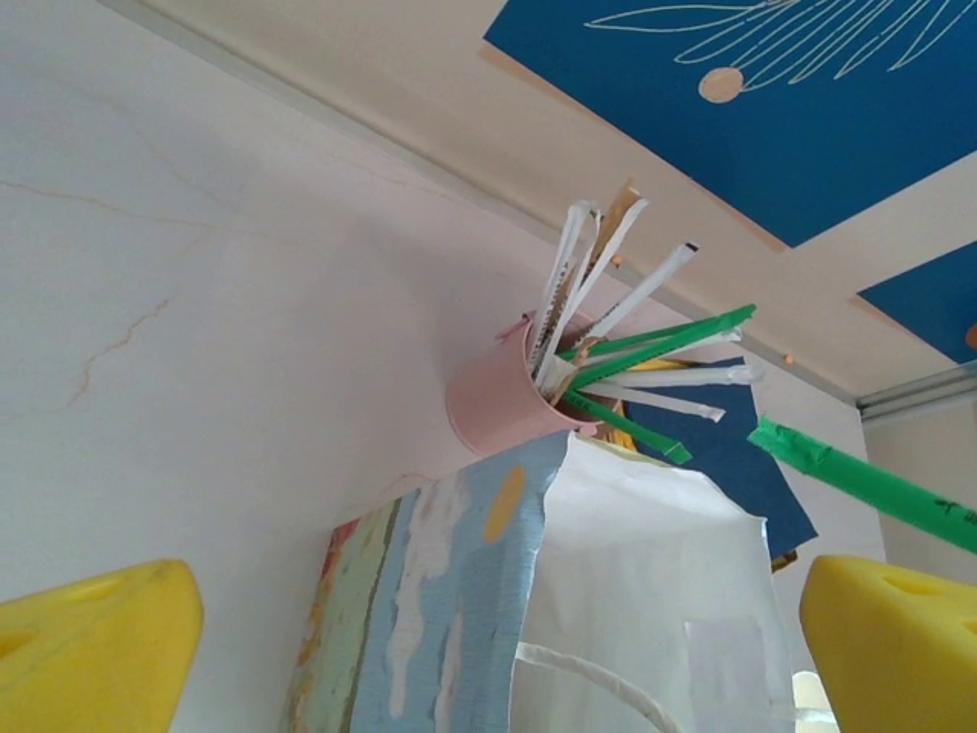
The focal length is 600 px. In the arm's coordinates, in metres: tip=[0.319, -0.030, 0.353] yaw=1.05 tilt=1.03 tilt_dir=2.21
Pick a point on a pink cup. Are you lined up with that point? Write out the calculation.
Pink cup: pixel (496, 411)
Spot straight below the gripper: (184, 643)
Offset right in the image ≈ 0.178 m
Offset up in the image ≈ 0.161 m
Image right, in the arm's axes = (cos(yaw), sin(yaw)) = (cos(1.05), sin(1.05)) = (0.498, 0.867)
Image up, in the arm's axes = (-sin(yaw), cos(yaw)) = (-0.867, 0.498)
Move = offset right × image right + offset up × image up = 0.178 × (0.498, 0.867) + 0.161 × (-0.867, 0.498) = (-0.051, 0.235) m
New position = tip + move = (0.319, -0.030) + (-0.051, 0.235) = (0.268, 0.205) m
Length of the move = √((-0.051)² + 0.235²) = 0.240 m
Lined up (within 0.02 m)? 0.240 ≥ 0.02, so no
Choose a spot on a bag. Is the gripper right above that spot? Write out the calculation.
Bag: pixel (646, 576)
Spot straight below the gripper: (184, 643)
Offset right in the image ≈ 0.180 m
Offset up in the image ≈ 0.028 m
Image right, in the arm's axes = (cos(yaw), sin(yaw)) = (cos(1.05), sin(1.05)) = (0.498, 0.867)
Image up, in the arm's axes = (-sin(yaw), cos(yaw)) = (-0.867, 0.498)
Move = offset right × image right + offset up × image up = 0.180 × (0.498, 0.867) + 0.028 × (-0.867, 0.498) = (0.065, 0.170) m
New position = tip + move = (0.319, -0.030) + (0.065, 0.170) = (0.384, 0.140) m
Length of the move = √(0.065² + 0.170²) = 0.182 m
Lined up (within 0.02 m)? 0.182 ≥ 0.02, so no
